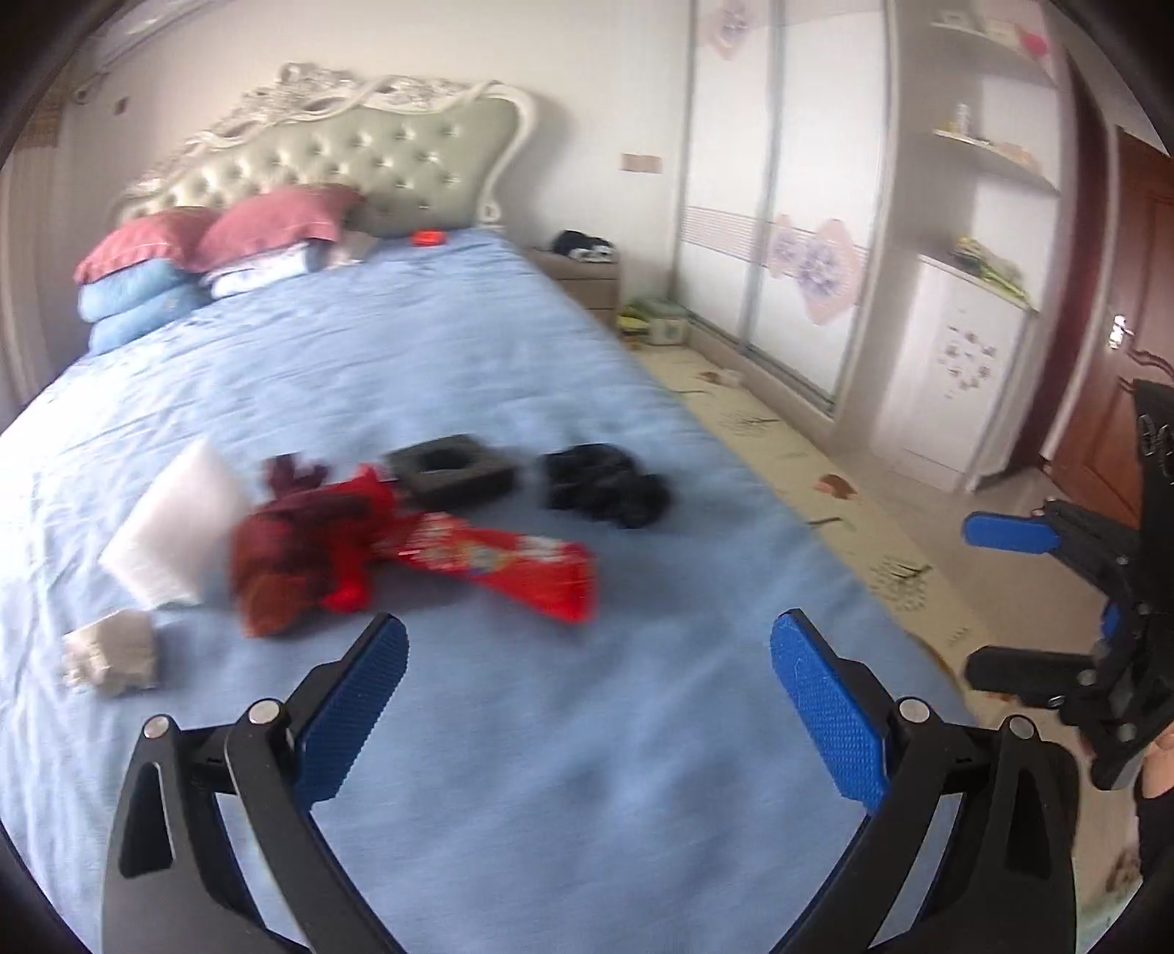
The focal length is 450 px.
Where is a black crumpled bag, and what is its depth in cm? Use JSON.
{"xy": [606, 485], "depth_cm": 24.9}
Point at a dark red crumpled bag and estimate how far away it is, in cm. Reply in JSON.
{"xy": [294, 558], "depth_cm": 17.7}
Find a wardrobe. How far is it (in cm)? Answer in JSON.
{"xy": [771, 221], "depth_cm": 138.5}
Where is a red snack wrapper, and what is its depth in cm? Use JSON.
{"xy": [507, 566], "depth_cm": 20.8}
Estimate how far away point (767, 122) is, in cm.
117.9
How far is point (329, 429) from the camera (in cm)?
35.1
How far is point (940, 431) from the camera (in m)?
1.16
